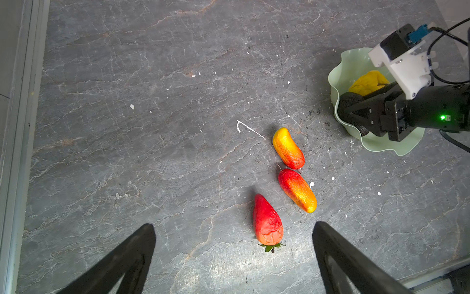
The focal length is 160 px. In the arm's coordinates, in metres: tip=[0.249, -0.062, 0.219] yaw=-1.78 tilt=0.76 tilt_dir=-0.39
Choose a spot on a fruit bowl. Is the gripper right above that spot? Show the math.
Fruit bowl: at (355, 65)
Going straight down, the gripper lands at: (215, 206)
Error right in the picture ~ 0.310 m
Error up in the picture ~ 0.280 m
Picture right, in the arm's axes = (cos(yaw), sin(yaw)) = (cos(-1.78), sin(-1.78)) = (-0.208, -0.978)
Picture up, in the arm's axes = (-sin(yaw), cos(yaw)) = (0.978, -0.208)
Move = error right * picture right + error up * picture up = 0.310 * (-0.208, -0.978) + 0.280 * (0.978, -0.208) = (0.209, -0.361) m
Goal = tip + move = (0.249, -0.062) + (0.209, -0.361) = (0.458, -0.423) m
Distance to move = sqrt(0.209**2 + (-0.361)**2) = 0.417 m
Lined up (within 0.02 m)? 0.417 >= 0.02, so no
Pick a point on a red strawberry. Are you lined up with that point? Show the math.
Red strawberry: at (266, 219)
Going straight down, the gripper lands at: (215, 206)
Error right in the picture ~ 0.080 m
Error up in the picture ~ -0.017 m
Picture right, in the arm's axes = (cos(yaw), sin(yaw)) = (cos(-1.78), sin(-1.78)) = (-0.208, -0.978)
Picture up, in the arm's axes = (-sin(yaw), cos(yaw)) = (0.978, -0.208)
Move = error right * picture right + error up * picture up = 0.080 * (-0.208, -0.978) + (-0.017) * (0.978, -0.208) = (-0.033, -0.075) m
Goal = tip + move = (0.249, -0.062) + (-0.033, -0.075) = (0.216, -0.137) m
Distance to move = sqrt((-0.033)**2 + (-0.075)**2) = 0.082 m
Lined up (within 0.02 m)? 0.082 >= 0.02, so no
